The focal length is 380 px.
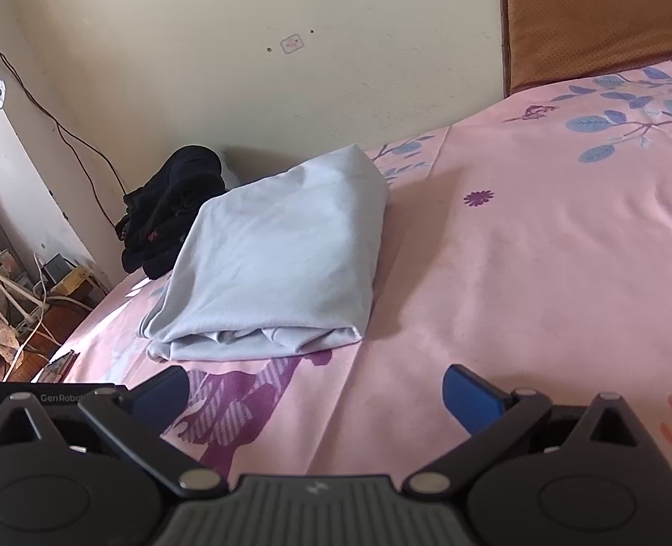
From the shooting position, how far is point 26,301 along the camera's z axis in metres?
0.653

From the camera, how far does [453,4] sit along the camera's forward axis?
41.5cm

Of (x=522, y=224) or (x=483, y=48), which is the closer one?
(x=522, y=224)

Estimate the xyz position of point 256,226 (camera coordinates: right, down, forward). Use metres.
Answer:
(-0.067, -0.040, 0.323)

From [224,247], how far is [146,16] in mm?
534

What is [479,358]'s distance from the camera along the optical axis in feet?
0.522

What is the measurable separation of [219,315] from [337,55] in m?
0.443

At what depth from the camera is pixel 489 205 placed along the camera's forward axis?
0.264 m

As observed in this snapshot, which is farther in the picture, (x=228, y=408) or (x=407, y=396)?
(x=228, y=408)

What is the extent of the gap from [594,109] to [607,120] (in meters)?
0.040

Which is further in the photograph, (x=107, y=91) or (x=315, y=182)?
(x=107, y=91)

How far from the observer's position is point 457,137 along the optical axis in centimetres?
44.2

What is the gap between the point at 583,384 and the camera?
0.120m

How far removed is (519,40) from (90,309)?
0.942 metres

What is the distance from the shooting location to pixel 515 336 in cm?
15.8

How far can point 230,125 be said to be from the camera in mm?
629

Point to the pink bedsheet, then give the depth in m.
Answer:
[532,281], 0.180 m

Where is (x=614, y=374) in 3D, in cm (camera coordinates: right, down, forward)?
(10.6, 3.8, 11.5)
